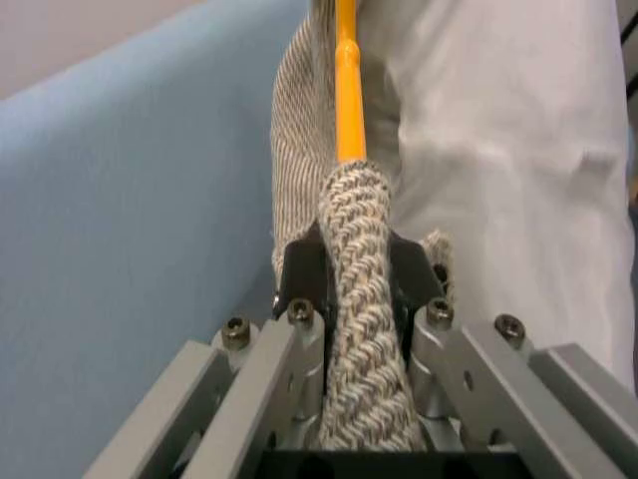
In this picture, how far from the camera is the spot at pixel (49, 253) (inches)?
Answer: Approx. 15.4 in.
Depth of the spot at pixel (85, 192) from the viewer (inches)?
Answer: Approx. 16.4 in.
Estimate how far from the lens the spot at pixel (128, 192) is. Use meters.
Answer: Approx. 0.460 m.
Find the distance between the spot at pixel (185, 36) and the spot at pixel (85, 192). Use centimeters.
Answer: Approx. 24.1 cm.
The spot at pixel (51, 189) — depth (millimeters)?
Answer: Approx. 386 mm.
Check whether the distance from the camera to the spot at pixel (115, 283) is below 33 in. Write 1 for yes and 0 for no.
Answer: 1
